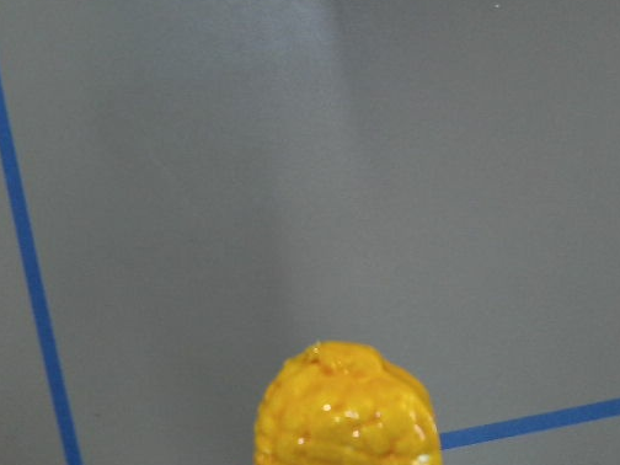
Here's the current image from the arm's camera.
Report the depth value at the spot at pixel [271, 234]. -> About 0.359 m.
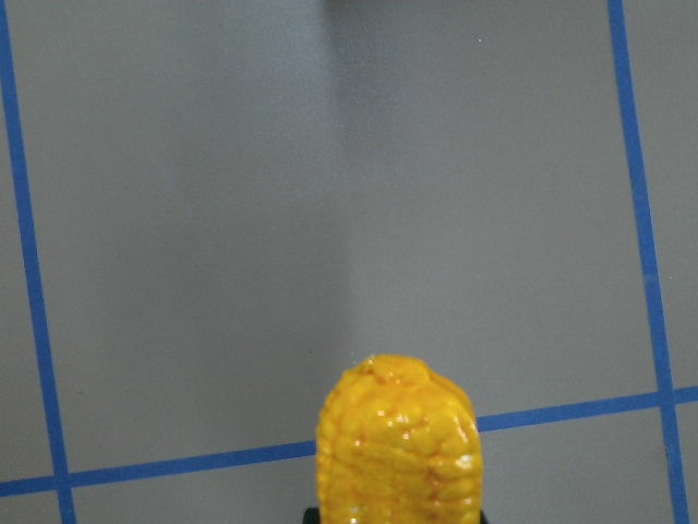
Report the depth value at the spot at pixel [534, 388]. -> About 0.334 m.
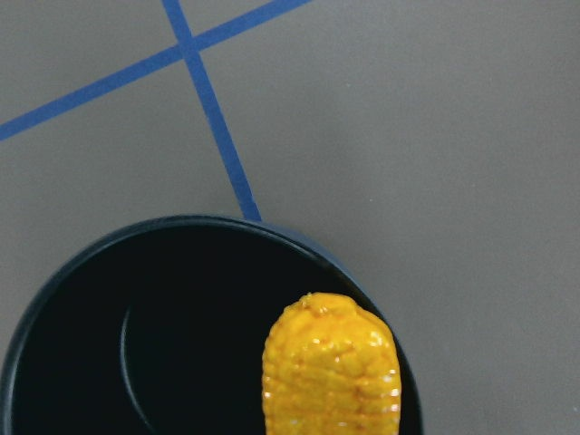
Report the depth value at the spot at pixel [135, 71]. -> About 0.265 m.
